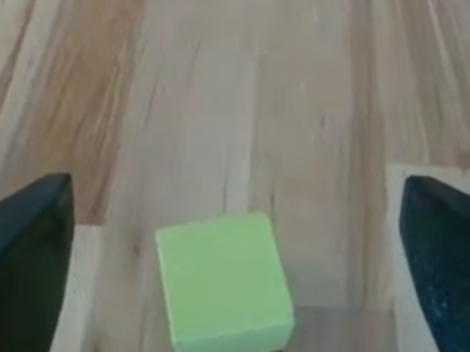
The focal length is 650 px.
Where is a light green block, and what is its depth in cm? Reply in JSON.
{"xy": [229, 299], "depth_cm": 16.0}
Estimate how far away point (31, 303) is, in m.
0.083
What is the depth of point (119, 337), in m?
0.183
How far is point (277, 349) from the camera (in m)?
0.173
